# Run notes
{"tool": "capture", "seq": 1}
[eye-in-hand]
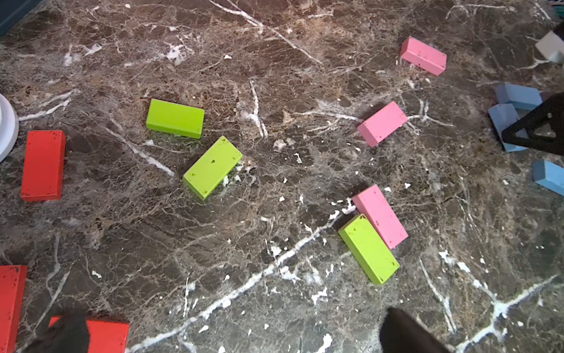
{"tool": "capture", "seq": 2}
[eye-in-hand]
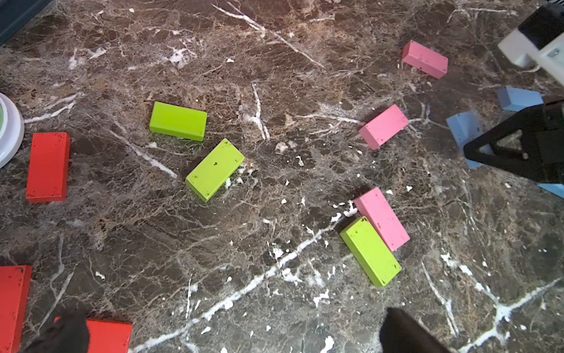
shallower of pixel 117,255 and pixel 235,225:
pixel 117,255
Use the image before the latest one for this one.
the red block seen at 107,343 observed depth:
23 cm
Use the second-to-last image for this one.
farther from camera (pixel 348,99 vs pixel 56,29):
pixel 348,99
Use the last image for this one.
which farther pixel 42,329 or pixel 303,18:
pixel 303,18
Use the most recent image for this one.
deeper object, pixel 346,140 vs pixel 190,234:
pixel 346,140
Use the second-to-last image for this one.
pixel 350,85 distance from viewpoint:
41 cm
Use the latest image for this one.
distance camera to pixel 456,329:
36 cm
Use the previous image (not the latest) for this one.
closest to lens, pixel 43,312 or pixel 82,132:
pixel 43,312
